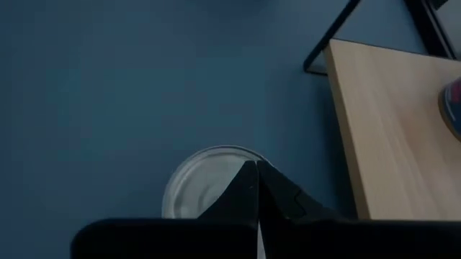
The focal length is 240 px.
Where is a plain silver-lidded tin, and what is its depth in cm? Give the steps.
Position in the image: (202, 176)
Endpoints: (162, 213), (241, 146)
Apparent size = sqrt((241 - 162)**2 + (213 - 146)**2) = 104 px
True size ~ 6.8 cm
Depth = focal length * true size / apparent size = 240 * 6.8 / 104 = 15.7 cm
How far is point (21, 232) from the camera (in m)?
0.15
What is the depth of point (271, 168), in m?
0.09
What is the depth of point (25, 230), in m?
0.15
